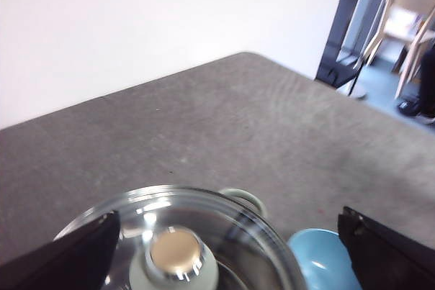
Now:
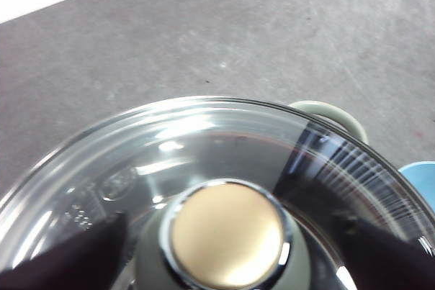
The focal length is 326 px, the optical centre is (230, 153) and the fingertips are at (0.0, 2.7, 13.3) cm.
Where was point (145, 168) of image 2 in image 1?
[129, 233]
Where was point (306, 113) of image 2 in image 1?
[228, 196]
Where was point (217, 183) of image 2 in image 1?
[175, 231]
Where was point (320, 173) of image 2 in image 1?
[235, 232]
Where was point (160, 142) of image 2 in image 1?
[138, 215]
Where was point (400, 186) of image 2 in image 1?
[277, 238]
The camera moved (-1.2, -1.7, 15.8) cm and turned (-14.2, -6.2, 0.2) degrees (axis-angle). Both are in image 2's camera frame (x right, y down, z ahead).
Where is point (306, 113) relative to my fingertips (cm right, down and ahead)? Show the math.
Same point in image 1: (228, 196)
Lens distortion: small
Without the rotation = (228, 196) rotated by (14.2, 6.2, -0.2) degrees = (264, 115)
Shift in x = 264 − 306 = -42 px
Pixels from centre = 264 − 230 = 34 px
Depth = (focal length × move right − pixels from centre × move ahead) ÷ shift = (326 × (-1.2) − 34 × 15.8) ÷ (-42) = (-391.2 − 537.2) ÷ (-42) = -928.4 ÷ (-42) = 22.1 cm
Right of the camera = (x − centre x) × depth ÷ focal length = (306 − 230) × 22.1 ÷ 326 = 5.2 cm
Down from the camera = (y − centre y) × depth ÷ focal length = (113 − 153) × 22.1 ÷ 326 = -2.7 cm
From the fingertips = (right, down, depth) − fingertips = (5.2, -2.7, 22.1) − (0.0, 2.7, 13.3) = (5.2, -5.4, 8.8) cm
If I closed now, would that point be between the fingertips? no
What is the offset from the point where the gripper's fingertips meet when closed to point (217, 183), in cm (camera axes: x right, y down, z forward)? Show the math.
Same point in image 1: (175, 231)
Lens distortion: small
Without the rotation = (175, 231) rotated by (14.2, 6.2, -0.2) degrees = (212, 148)
Shift in y = 148 − 183 = -35 px
Pixels from centre = 148 − 153 = -5 px
Depth = (focal length × move down − pixels from centre × move ahead) ÷ shift = (326 × (-1.7) − (-5) × 15.8) ÷ (-35) = (-554.2 − (-79)) ÷ (-35) = -475.2 ÷ (-35) = 13.6 cm
Right of the camera = (x − centre x) × depth ÷ focal length = (217 − 230) × 13.6 ÷ 326 = -0.5 cm
Down from the camera = (y − centre y) × depth ÷ focal length = (183 − 153) × 13.6 ÷ 326 = 1.3 cm
From the fingertips = (right, down, depth) − fingertips = (-0.5, 1.3, 13.6) − (0.0, 2.7, 13.3) = (-0.5, -1.4, 0.3) cm
If I closed now, would that point be between the fingertips? maybe
